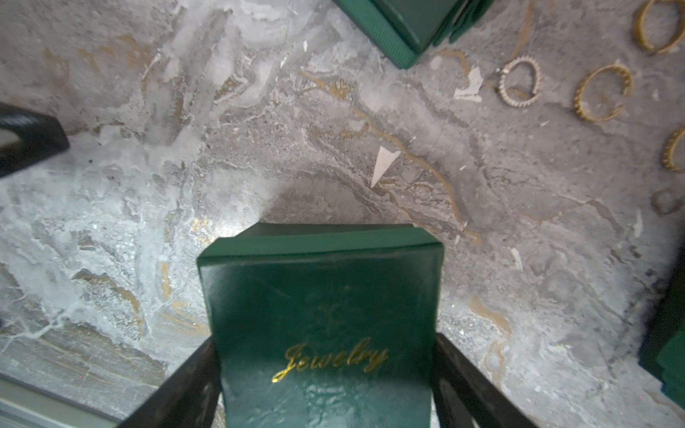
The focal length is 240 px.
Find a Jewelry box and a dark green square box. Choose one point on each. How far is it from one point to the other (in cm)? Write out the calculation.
Jewelry box: at (321, 314), depth: about 8.5 cm
Dark green square box: at (318, 289), depth: about 8.2 cm
Gap in the image plane: about 0.9 cm
Depth gap = 8.5 - 8.2 = 0.3 cm
Total distance = sqrt(gap in the image plane^2 + depth gap^2) = sqrt(0.9^2 + 0.3^2) = 0.9 cm
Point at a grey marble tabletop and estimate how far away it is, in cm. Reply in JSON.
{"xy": [259, 129], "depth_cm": 11.9}
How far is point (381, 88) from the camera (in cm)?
11.1
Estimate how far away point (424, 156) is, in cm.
11.6
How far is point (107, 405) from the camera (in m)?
0.169
